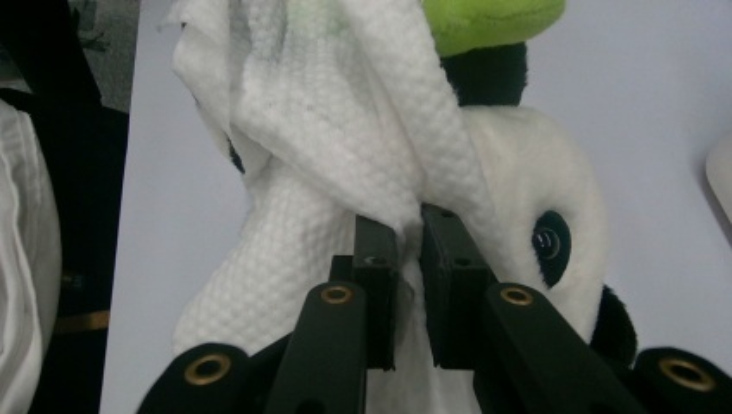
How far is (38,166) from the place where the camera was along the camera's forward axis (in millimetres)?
266

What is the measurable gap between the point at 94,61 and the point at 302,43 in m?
1.380

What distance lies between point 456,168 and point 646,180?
0.214 metres

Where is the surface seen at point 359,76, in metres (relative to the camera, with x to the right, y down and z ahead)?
(-0.002, -0.039, 0.112)

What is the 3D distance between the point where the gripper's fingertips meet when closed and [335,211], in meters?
0.019

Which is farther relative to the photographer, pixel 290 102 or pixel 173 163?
pixel 173 163

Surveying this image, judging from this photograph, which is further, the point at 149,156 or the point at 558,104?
the point at 558,104

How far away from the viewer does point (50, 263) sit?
251mm

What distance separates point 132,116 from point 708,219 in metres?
0.362

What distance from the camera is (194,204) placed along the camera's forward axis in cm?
20.8

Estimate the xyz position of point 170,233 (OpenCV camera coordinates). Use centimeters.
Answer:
(-10.4, 1.4, 19.9)

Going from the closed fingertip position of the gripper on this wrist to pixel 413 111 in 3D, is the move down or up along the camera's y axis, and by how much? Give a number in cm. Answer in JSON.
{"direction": "up", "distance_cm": 3.0}

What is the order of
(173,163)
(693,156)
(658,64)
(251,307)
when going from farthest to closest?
(658,64) > (693,156) > (173,163) > (251,307)

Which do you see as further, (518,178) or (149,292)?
(149,292)

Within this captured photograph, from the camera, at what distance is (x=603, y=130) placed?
10.11 inches

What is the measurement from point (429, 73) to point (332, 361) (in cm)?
6.9

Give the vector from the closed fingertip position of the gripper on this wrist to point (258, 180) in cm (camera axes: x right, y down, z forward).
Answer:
(-4.2, -1.5, 0.4)

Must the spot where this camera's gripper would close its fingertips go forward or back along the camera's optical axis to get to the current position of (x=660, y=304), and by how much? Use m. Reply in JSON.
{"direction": "forward", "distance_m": 0.090}

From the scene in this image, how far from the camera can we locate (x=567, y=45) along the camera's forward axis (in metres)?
0.294

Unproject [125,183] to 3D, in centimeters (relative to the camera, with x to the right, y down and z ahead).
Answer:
(-13.6, -1.3, 21.0)

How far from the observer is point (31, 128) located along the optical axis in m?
0.275

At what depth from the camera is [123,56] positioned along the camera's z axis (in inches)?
46.29

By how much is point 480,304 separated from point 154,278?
0.173m

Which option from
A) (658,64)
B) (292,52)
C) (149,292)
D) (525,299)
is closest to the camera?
(525,299)

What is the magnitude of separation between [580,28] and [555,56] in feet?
0.153

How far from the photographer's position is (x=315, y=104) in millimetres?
102

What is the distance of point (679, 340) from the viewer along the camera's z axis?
0.637 ft
